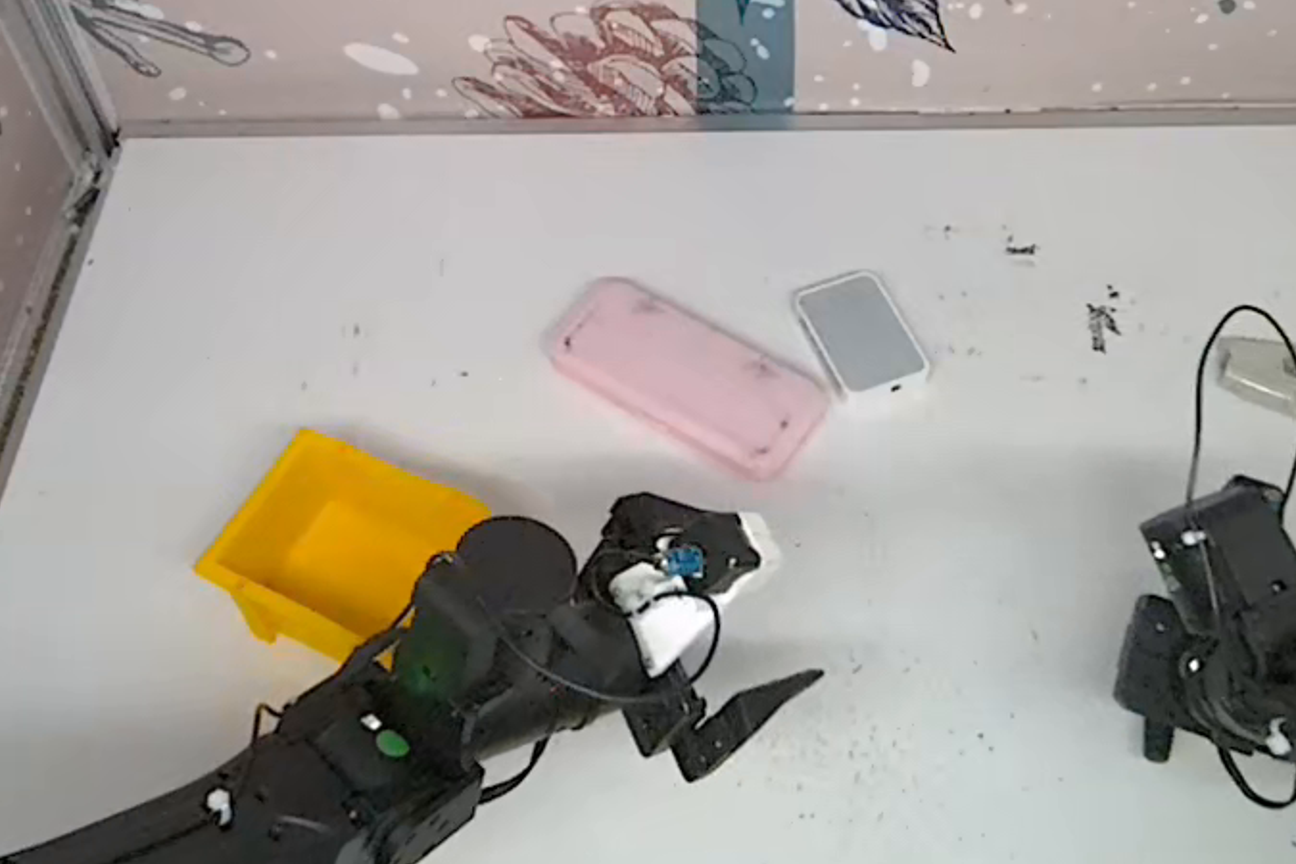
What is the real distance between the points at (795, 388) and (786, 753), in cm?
26.1
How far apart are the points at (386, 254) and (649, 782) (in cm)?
47.4
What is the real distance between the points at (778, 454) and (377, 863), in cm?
45.0
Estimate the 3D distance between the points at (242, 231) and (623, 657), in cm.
63.1
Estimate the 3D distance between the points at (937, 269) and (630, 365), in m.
0.268
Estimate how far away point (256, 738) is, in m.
0.582
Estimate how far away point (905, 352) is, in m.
1.056
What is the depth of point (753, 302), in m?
1.091
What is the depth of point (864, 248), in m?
1.145
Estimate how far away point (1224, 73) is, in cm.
124.6
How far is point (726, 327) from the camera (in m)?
1.082
